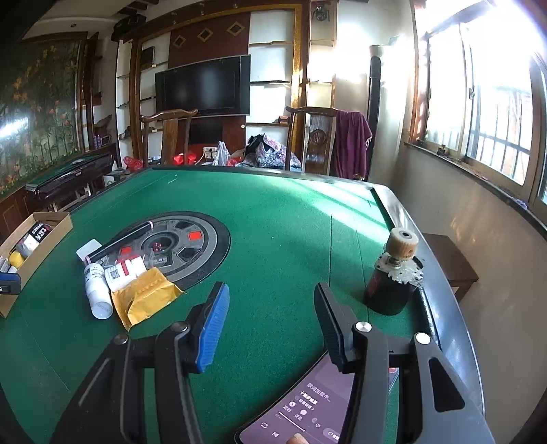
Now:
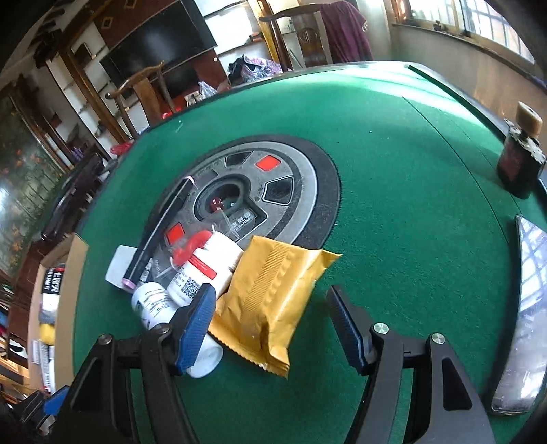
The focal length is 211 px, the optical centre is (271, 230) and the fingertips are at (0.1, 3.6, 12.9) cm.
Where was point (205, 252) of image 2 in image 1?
[130, 263]
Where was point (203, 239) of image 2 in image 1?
[134, 257]
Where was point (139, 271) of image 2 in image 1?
[97, 257]
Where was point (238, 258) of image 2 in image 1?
[142, 273]
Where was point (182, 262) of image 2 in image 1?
[118, 263]
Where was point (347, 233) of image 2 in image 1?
[202, 289]
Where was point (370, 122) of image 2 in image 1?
[280, 230]
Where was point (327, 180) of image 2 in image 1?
[215, 258]
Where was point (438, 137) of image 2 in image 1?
[326, 253]
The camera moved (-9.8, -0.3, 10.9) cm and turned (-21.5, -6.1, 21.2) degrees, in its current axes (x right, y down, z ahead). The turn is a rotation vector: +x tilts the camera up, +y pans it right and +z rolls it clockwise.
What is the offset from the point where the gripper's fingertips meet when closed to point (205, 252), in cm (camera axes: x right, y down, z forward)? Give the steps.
In image 1: (130, 263)
Lens distortion: too large to triangulate
Depth: about 13.4 cm
Right of the camera: about -4.4 cm
Down from the camera: about 1.5 cm
Offset = (right, down, depth) - fingertips = (-4.4, 1.5, 13.4) - (0.1, 3.6, 12.9) = (-4.5, -2.1, 0.5) cm
If I closed now, would that point be between the fingertips? no
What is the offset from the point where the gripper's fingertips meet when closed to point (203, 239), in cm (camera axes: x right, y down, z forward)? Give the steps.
In image 1: (134, 257)
Lens distortion: too large to triangulate
Depth: about 16.7 cm
Right of the camera: about -5.6 cm
Down from the camera: about 0.7 cm
Offset = (right, down, depth) - fingertips = (-5.6, 0.7, 16.7) - (0.1, 3.6, 12.9) = (-5.7, -2.9, 3.8) cm
If I closed now, would that point be between the fingertips? no
